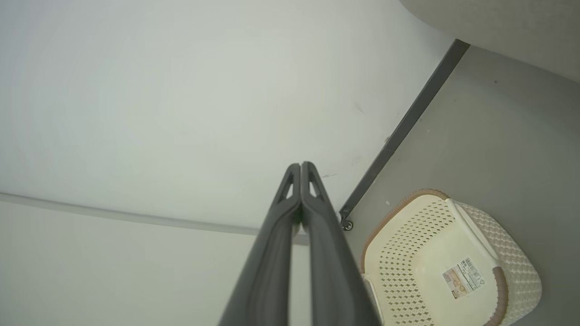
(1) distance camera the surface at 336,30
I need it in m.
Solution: 0.467 meters
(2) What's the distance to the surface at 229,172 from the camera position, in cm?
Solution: 70.1 centimeters
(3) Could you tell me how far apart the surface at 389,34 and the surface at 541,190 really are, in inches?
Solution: 15.8 inches
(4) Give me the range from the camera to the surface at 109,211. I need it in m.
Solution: 0.758 meters
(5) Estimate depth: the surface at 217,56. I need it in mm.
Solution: 482 millimeters
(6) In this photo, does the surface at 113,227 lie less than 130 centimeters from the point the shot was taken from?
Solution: yes
